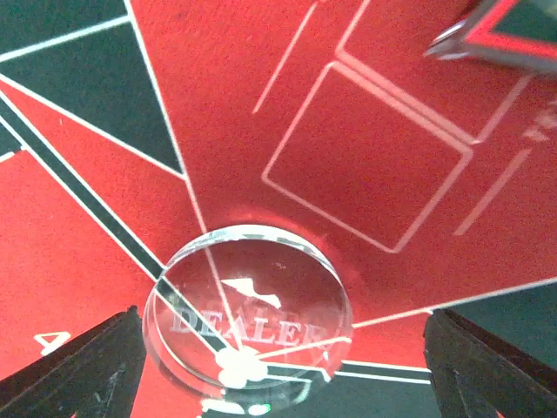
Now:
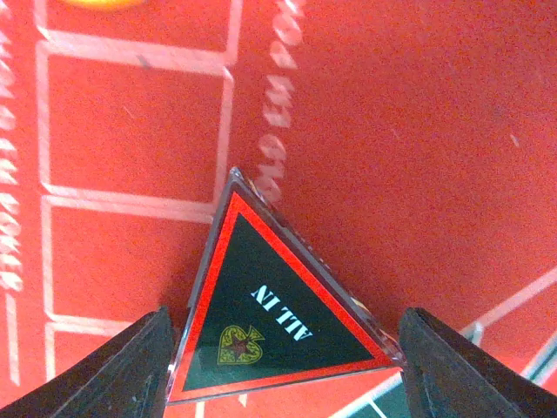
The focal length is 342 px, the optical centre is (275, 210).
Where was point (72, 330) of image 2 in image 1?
[350, 74]
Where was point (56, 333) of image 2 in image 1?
[331, 69]
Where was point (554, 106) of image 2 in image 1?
out of view
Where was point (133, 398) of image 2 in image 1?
on the gripper
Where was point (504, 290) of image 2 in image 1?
out of view
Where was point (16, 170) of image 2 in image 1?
out of view
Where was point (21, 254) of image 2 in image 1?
out of view
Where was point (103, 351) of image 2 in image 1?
on the gripper
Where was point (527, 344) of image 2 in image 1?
out of view
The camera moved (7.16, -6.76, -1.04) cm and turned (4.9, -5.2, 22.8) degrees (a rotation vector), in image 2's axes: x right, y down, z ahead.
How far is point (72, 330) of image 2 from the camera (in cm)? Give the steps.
Match in image 1: (350, 74)
Lens distortion: small
Corrected for the turn = (350, 74) rotated by (-4.9, 5.2, -22.8) degrees = (327, 80)
Disparity in x = 327 − 72 = 255 px
Pixels from centre = 327 − 275 = 52 px
Depth = (focal length × move right − pixels from centre × move ahead) / disparity = (342 × 7.16 − 52 × (-1.04)) / 255 = (2448.72 − (-54.08)) / 255 = 2502.8 / 255 = 9.8 cm
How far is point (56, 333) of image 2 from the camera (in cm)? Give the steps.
Match in image 1: (331, 69)
Lens distortion: small
Corrected for the turn = (331, 69) rotated by (-4.9, 5.2, -22.8) degrees = (308, 84)
Disparity in x = 308 − 56 = 252 px
Pixels from centre = 308 − 275 = 33 px
Depth = (focal length × move right − pixels from centre × move ahead) / disparity = (342 × 7.16 − 33 × (-1.04)) / 252 = (2448.72 − (-34.32)) / 252 = 2483.04 / 252 = 9.9 cm
